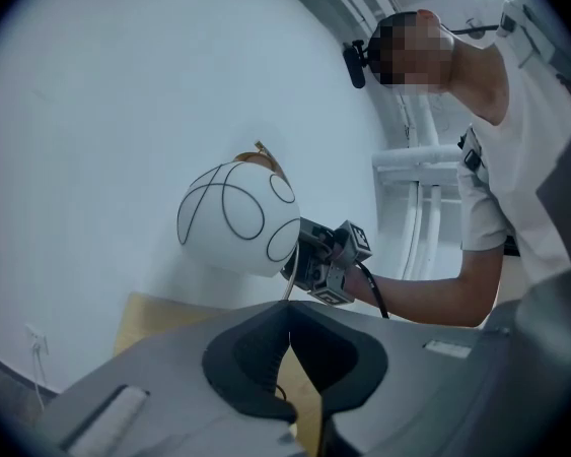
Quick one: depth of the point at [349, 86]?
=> Around 35.0 inches
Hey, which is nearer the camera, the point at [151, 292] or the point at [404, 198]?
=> The point at [151, 292]
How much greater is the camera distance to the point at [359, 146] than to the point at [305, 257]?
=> Around 28.6 inches
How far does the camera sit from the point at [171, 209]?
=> Around 13.9 inches
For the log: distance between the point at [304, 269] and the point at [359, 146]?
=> Around 44.7 inches
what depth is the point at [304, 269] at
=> Around 10.8 inches
